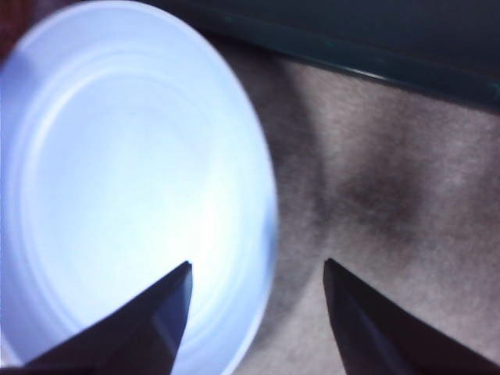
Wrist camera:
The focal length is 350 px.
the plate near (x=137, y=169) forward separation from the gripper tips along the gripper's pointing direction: 2.8 inches
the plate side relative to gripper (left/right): left
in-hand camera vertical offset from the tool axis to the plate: 0.5 inches up
